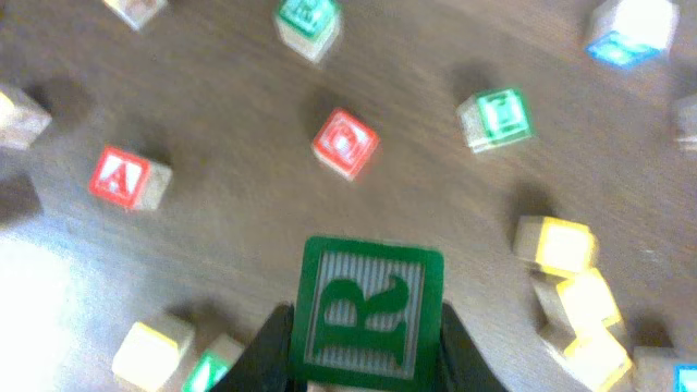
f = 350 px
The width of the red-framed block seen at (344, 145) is 4 centimetres.
